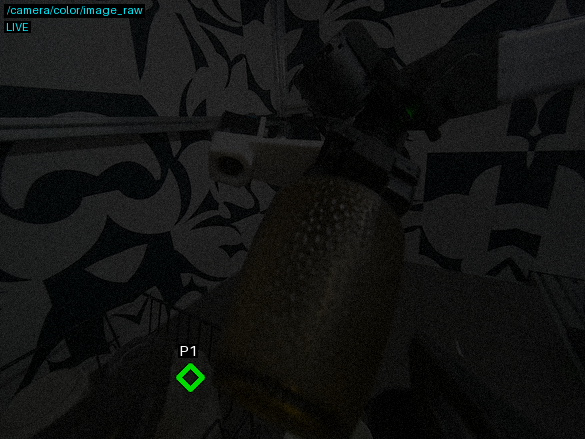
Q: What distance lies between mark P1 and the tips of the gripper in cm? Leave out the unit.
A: 23.2
